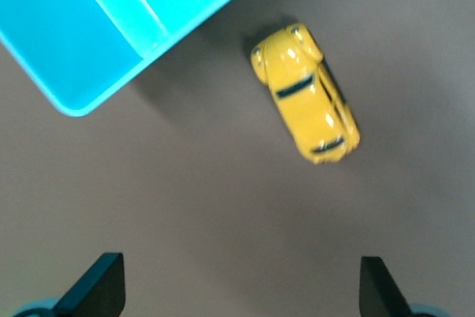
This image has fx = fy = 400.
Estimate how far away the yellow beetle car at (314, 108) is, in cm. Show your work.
Physical size ≈ 10.6 cm
Edges: (272, 34), (342, 156)
Size in pixels = √((342 - 272)² + (156 - 34)²) = 141 px
Distance = focal length × physical size / size in pixels = 400 × 10.6 / 141 = 30.1 cm
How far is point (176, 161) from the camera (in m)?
0.353
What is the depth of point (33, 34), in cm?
23.1
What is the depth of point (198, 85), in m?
0.326
